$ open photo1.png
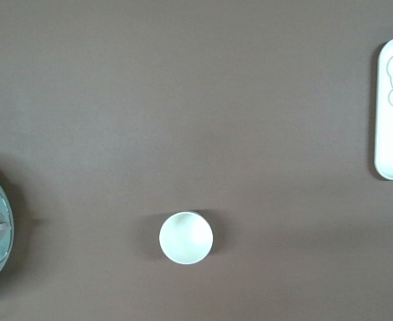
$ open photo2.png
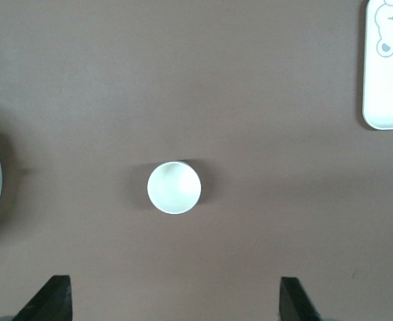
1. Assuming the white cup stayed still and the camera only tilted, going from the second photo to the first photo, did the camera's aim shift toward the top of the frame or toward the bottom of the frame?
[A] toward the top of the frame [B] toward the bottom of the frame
A
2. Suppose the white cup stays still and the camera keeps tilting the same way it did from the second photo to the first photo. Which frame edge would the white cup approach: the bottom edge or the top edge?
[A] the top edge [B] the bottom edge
B
